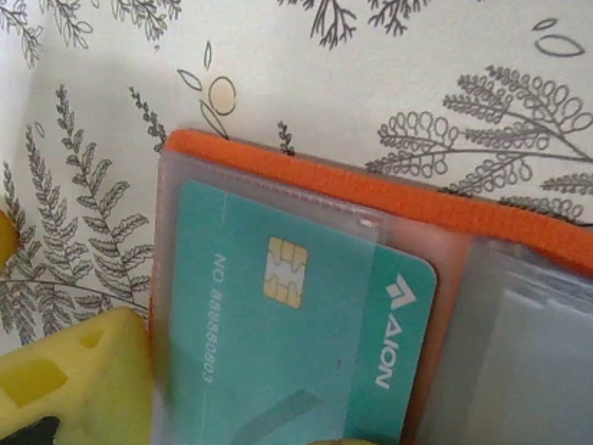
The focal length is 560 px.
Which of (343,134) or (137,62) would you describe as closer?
(343,134)

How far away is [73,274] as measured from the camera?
15.3 cm

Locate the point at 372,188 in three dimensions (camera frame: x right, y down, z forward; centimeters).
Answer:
(1.2, -0.5, 8.8)

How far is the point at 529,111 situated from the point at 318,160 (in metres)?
0.037

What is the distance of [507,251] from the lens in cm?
7.6

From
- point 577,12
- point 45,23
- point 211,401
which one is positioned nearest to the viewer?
point 577,12

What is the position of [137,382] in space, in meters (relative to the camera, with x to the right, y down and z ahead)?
(-0.033, 0.034, 0.118)

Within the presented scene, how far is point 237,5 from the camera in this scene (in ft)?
0.347

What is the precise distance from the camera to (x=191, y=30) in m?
0.114

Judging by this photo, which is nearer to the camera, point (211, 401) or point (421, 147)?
point (421, 147)

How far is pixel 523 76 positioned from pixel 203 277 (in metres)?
0.071

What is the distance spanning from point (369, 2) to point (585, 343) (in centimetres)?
6.0

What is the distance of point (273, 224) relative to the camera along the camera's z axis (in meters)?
0.100

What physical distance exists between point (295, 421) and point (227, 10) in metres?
0.078

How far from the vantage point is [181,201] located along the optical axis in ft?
0.378

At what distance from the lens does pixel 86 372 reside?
0.103m

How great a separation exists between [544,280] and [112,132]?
0.102 metres

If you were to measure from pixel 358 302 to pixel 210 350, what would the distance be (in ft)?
0.131

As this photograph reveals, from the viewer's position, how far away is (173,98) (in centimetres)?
12.0

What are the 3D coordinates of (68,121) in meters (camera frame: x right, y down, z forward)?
(-0.057, -0.025, 0.145)

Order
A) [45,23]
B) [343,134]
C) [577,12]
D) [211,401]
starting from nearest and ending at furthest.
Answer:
[577,12] < [343,134] < [211,401] < [45,23]

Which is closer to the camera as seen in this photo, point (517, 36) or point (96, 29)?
point (517, 36)

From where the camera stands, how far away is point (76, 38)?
5.43 inches
